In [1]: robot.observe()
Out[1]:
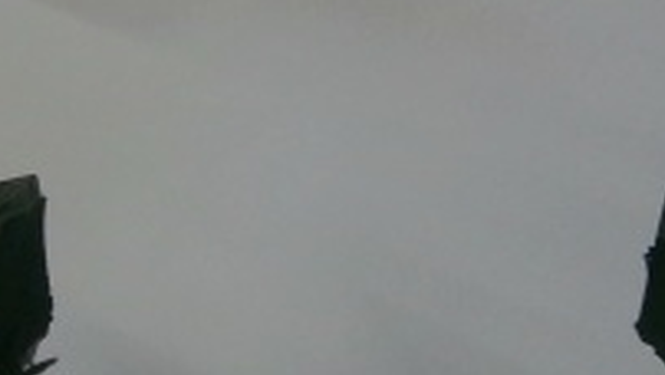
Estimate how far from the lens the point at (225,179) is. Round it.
23 centimetres from the camera.
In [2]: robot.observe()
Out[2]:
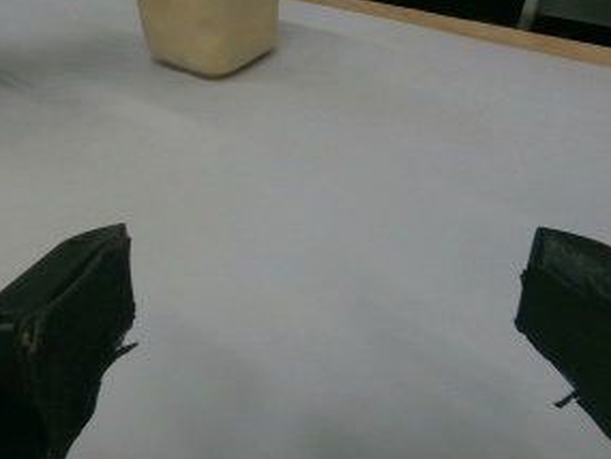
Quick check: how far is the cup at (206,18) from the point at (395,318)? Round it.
About 23 centimetres.
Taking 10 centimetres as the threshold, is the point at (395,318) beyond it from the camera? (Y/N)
Y
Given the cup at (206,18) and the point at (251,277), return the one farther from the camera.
That's the cup at (206,18).
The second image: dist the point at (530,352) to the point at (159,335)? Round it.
Somewhere around 14 centimetres.
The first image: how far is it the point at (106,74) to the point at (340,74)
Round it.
About 9 centimetres.
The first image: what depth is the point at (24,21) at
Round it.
Maybe 29 centimetres.
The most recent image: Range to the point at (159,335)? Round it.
Approximately 18 centimetres.
